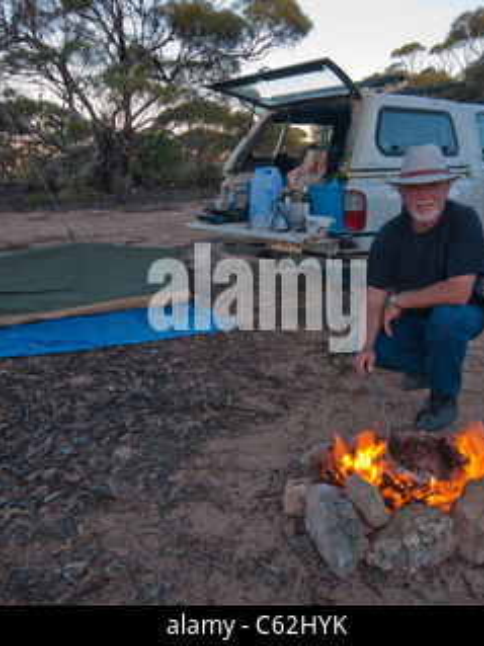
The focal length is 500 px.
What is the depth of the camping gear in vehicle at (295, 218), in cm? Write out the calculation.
Opposite edges: (278, 205), (308, 205)
True size ≈ 28.1 cm
Apparent size = 308 - 278 = 30 px
Depth = focal length × true size / apparent size = 500 × 28.1 / 30 = 468.3 cm
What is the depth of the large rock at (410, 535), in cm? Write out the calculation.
Opposite edges: (369, 543), (457, 543)
True size ≈ 32.8 cm
Apparent size = 457 - 369 = 88 px
Depth = focal length × true size / apparent size = 500 × 32.8 / 88 = 186.4 cm
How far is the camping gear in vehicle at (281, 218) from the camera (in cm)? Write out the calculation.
Opposite edges: (280, 204), (280, 232)
True size ≈ 26.2 cm
Apparent size = 232 - 204 = 28 px
Depth = focal length × true size / apparent size = 500 × 26.2 / 28 = 467.9 cm
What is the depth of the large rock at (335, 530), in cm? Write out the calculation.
Opposite edges: (309, 486), (357, 568)
True size ≈ 35.9 cm
Apparent size = √((357 - 309)² + (568 - 486)²) = 95 px
Depth = focal length × true size / apparent size = 500 × 35.9 / 95 = 188.9 cm
